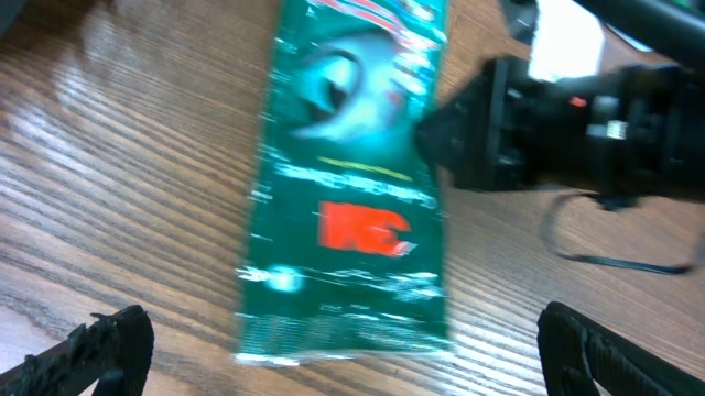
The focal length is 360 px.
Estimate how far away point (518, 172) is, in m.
0.186
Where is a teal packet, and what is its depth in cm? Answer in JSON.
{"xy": [342, 271], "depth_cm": 22.4}
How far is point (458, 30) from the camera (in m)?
0.330
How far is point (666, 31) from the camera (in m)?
0.124
